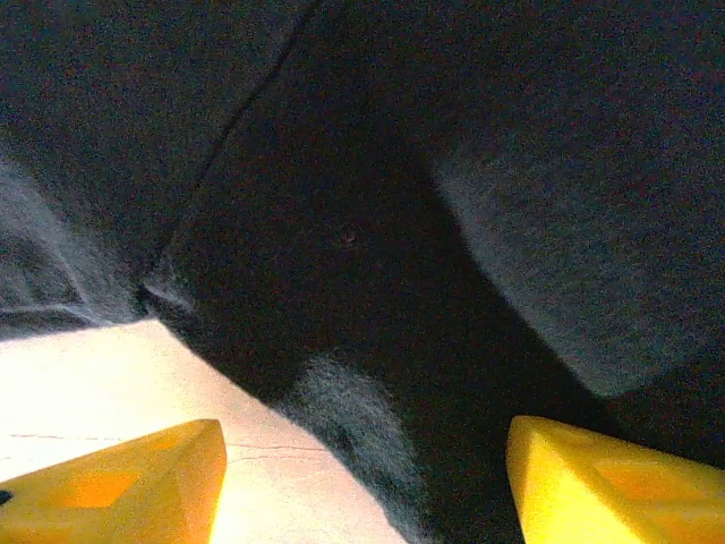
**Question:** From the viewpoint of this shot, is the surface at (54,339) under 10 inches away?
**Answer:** yes

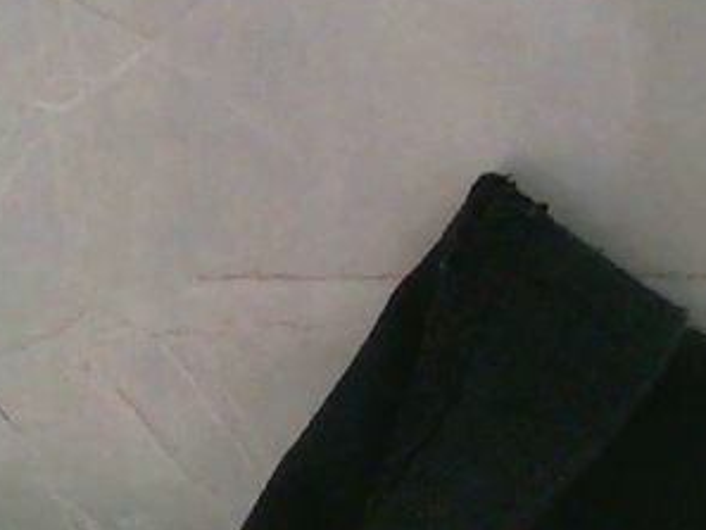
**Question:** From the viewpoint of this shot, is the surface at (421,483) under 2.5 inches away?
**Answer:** no

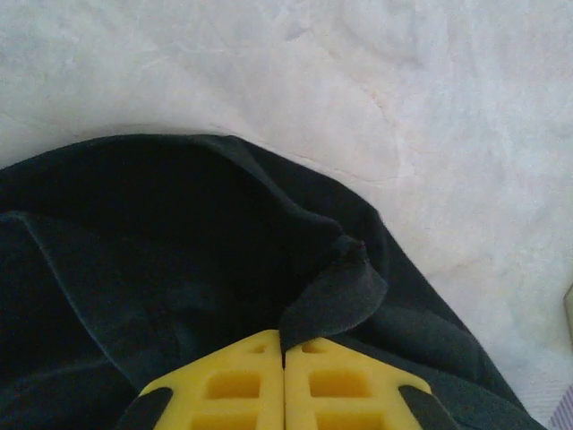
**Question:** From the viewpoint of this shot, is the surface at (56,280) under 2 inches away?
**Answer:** no

